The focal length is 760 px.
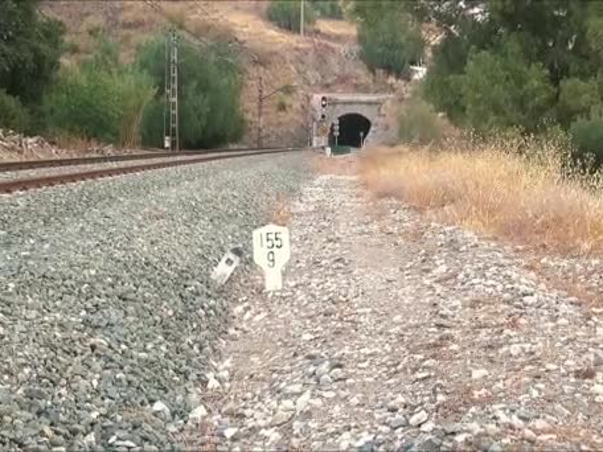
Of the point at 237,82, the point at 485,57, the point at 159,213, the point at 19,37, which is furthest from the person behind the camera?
the point at 237,82

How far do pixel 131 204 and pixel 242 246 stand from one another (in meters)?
3.69

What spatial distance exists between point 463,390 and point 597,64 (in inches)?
735

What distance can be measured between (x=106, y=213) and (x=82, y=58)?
65.1m

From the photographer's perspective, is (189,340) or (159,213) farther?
(159,213)

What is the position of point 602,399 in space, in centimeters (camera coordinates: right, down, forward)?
(151, 87, 380)

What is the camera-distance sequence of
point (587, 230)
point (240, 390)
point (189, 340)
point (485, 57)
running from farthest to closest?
point (485, 57), point (587, 230), point (189, 340), point (240, 390)

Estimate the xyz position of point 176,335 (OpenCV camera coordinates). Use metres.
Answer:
(-1.04, 0.91, 6.35)

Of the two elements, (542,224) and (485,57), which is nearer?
(542,224)

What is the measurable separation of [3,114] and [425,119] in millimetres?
28835

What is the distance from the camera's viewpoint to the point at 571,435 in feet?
11.5

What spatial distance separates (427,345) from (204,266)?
4.01 metres

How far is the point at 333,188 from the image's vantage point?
866 inches

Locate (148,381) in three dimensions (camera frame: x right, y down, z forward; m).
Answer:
(-1.06, 1.08, 5.33)

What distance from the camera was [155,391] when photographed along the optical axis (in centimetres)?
520

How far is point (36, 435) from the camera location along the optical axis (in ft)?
14.5

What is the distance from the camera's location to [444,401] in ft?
13.9

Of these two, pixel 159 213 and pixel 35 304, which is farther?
pixel 159 213

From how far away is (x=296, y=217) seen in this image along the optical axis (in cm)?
1424

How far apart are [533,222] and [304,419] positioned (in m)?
5.08

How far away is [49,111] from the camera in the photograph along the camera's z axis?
137 ft

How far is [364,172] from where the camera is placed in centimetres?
2764

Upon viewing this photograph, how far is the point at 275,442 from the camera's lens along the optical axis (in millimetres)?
4390
